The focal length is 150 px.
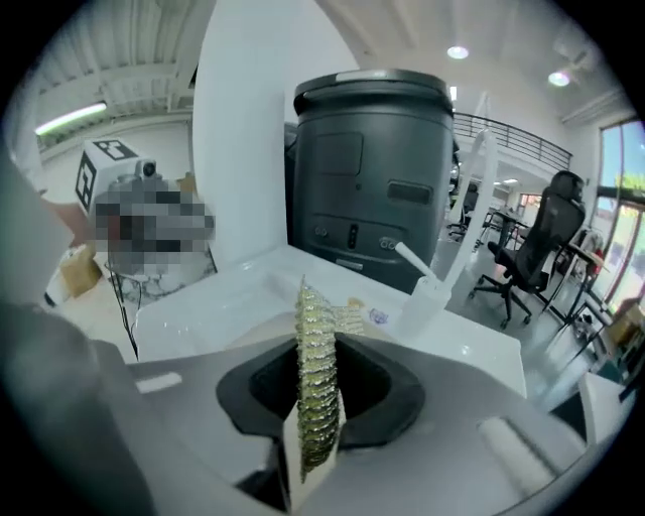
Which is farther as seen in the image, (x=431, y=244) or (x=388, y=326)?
(x=431, y=244)

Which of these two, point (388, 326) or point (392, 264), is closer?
point (388, 326)

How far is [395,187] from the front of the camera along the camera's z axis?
36.9 centimetres

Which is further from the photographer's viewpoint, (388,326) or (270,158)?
(270,158)

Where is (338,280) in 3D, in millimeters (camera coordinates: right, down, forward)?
(38, 58, 367)

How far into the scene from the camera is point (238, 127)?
29.4 centimetres

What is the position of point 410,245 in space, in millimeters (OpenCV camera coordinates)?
(264, -34, 416)

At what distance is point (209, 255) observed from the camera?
0.590 meters

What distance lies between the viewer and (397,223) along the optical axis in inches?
15.98

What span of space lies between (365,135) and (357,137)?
0.075ft

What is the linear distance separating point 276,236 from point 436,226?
1.708 feet

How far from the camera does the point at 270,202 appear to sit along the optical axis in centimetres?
45.4

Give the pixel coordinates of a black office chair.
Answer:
[533,253]

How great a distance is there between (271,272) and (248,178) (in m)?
0.276

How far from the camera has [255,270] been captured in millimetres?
411

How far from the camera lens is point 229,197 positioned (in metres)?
0.364

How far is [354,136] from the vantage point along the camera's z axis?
1.153 feet

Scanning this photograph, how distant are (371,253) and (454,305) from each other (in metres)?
1.077

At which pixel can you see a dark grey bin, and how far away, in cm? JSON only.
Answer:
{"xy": [374, 172], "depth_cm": 37.4}
